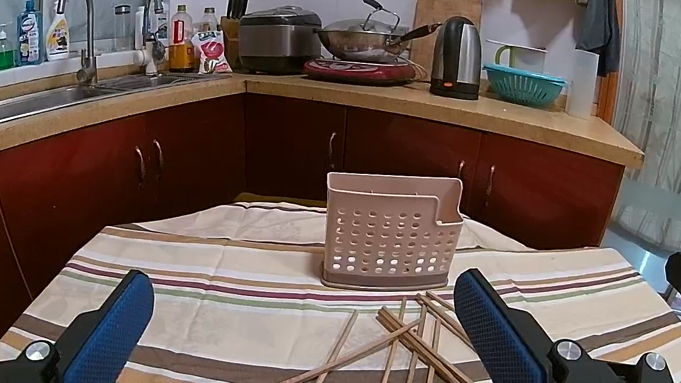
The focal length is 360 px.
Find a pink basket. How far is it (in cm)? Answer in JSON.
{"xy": [393, 229], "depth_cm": 44.3}
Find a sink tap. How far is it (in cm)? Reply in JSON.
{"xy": [86, 75], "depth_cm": 102.4}
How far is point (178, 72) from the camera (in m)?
1.319
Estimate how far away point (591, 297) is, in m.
0.419
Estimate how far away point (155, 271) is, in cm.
49.0
